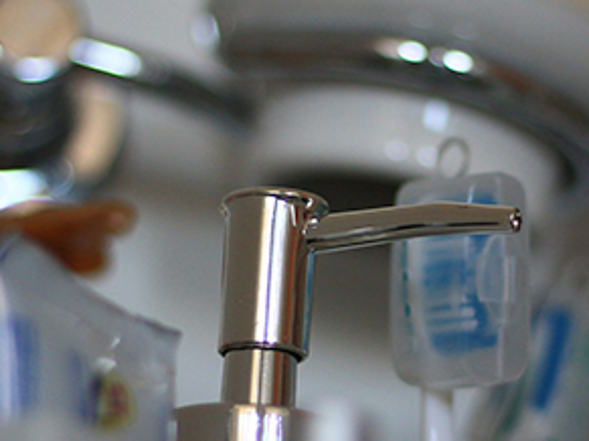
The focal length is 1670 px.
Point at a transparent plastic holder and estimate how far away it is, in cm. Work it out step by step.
Position in the image: (460, 294)
Endpoints: (454, 387), (470, 177)
Apparent span = √((470 − 454)² + (387 − 177)²) = 211 px
True span ≈ 4.3 cm
Distance from the camera = focal length × true span / apparent span = 1670 × 4.3 / 211 = 34.0 cm
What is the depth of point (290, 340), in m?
0.317
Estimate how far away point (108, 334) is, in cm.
39.9
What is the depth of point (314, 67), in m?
0.440
